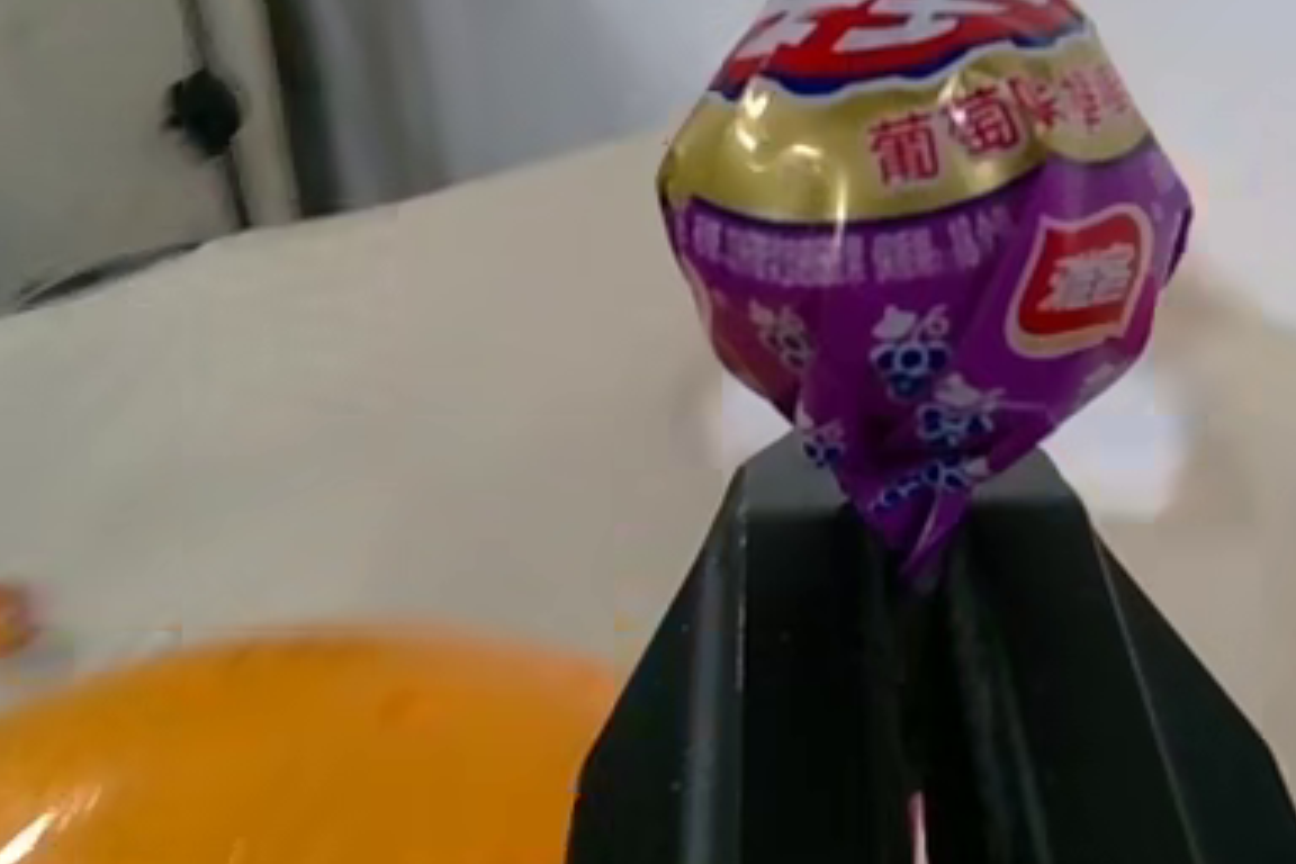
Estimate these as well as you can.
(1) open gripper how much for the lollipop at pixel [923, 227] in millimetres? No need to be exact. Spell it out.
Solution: thirty millimetres
